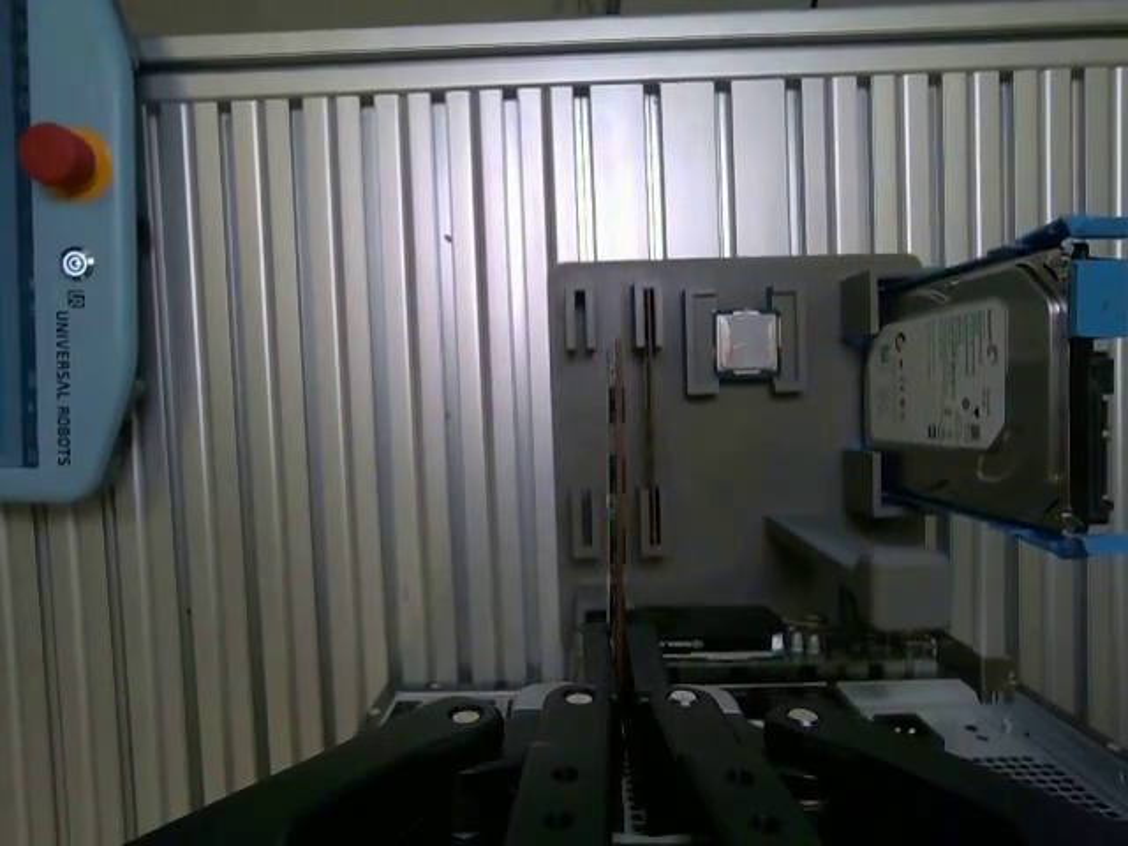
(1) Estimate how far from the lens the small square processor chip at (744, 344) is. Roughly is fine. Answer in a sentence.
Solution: Its depth is about 0.37 meters.
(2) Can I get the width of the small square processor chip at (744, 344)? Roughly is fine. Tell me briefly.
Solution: Maybe 0.03 meters.
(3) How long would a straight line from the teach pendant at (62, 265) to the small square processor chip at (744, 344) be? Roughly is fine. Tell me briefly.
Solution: 0.35 meters or so.
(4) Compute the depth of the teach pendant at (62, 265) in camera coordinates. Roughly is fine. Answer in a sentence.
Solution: The depth is 0.35 meters.
